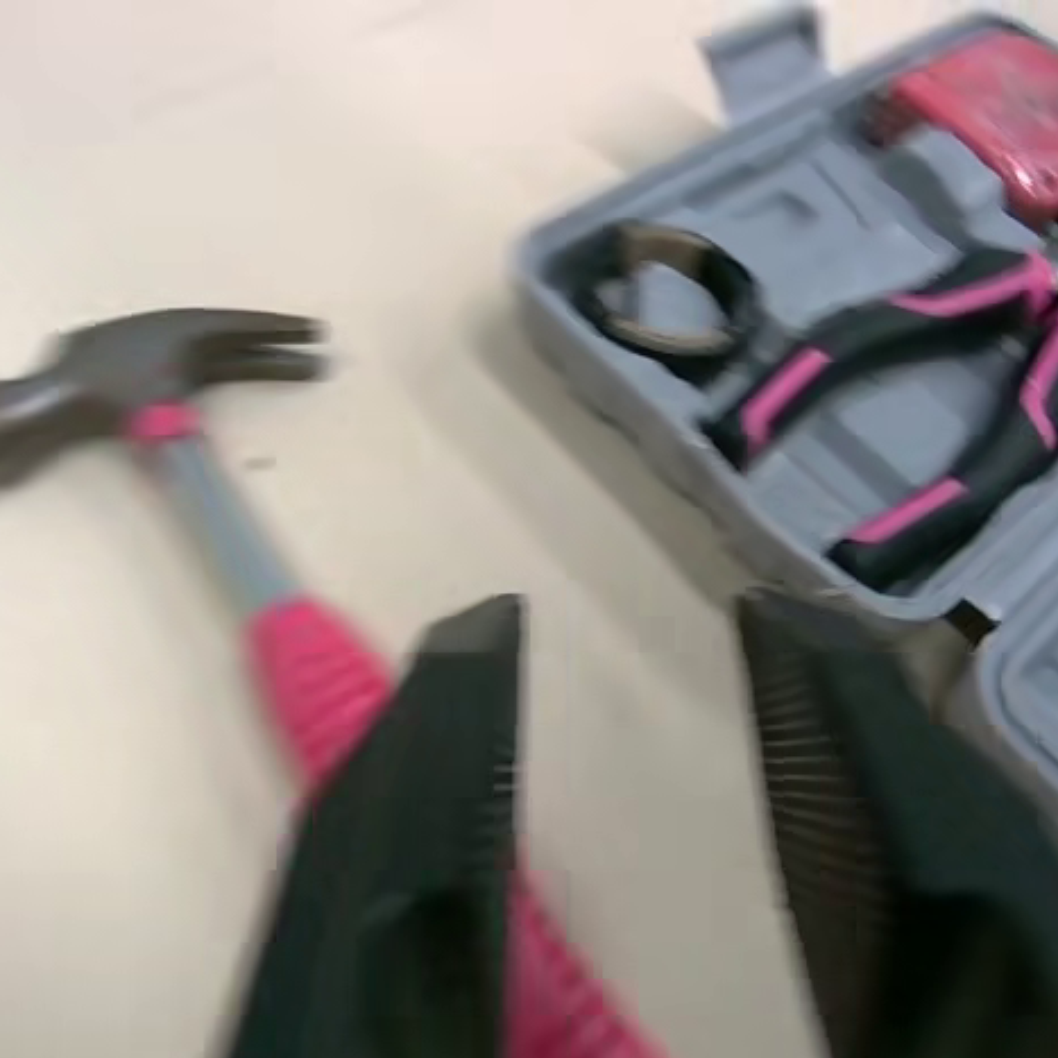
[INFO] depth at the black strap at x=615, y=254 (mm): 218
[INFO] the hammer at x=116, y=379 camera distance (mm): 195
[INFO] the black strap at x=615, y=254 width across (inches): 1.9
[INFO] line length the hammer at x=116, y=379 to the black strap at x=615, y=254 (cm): 11.9
